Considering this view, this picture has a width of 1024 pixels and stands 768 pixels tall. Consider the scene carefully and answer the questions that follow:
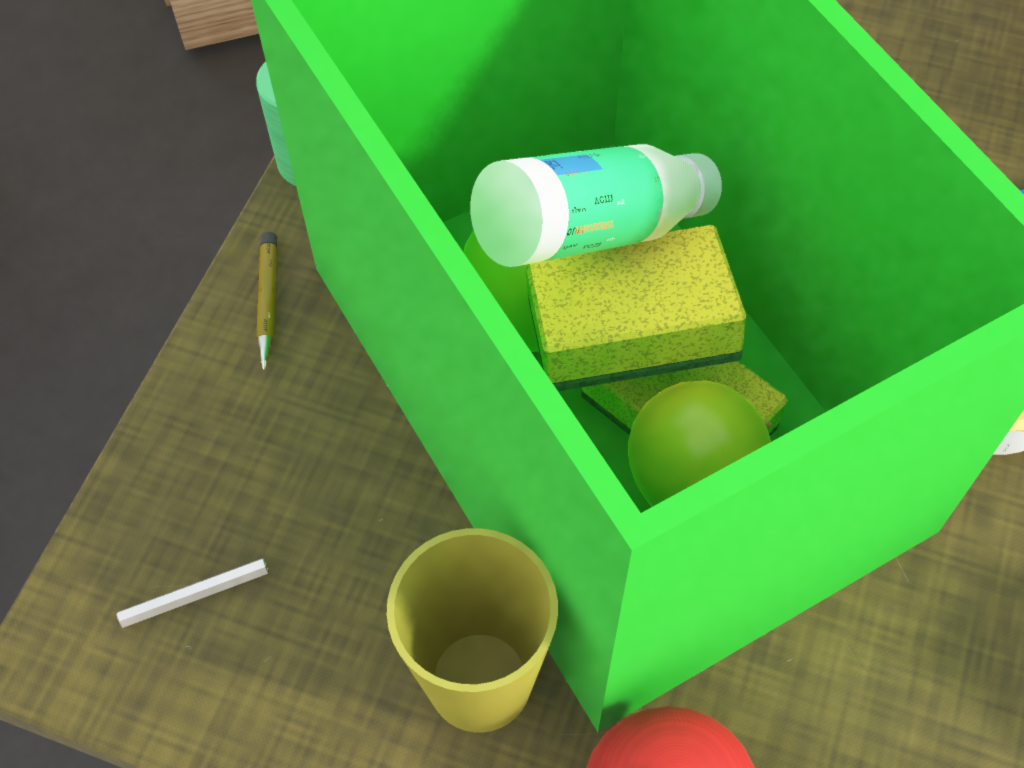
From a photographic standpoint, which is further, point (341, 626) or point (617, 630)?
point (341, 626)

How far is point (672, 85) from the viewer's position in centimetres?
67.1

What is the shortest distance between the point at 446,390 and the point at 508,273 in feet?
0.336

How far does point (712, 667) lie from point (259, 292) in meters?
0.313

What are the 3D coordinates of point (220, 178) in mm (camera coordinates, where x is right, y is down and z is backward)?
(-413, -291, -1850)

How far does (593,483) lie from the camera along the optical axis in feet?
1.391

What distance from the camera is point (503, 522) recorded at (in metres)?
0.579

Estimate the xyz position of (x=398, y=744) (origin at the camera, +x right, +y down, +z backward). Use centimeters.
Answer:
(-5.2, 16.6, -60.2)

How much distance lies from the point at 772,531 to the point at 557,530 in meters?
0.080

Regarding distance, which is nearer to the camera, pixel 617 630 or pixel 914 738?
pixel 617 630

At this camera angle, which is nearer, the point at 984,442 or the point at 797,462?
the point at 797,462

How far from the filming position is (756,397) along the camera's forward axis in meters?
0.651

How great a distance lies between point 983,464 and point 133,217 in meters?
1.463

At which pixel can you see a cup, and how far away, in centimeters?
[473, 624], 61.3 centimeters

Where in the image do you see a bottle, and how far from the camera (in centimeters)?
[587,201], 54.9 centimeters

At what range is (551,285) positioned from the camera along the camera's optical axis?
1.973 ft

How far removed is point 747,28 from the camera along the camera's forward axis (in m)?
0.581

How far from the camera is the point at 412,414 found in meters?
0.665

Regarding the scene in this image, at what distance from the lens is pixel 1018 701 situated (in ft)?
1.998
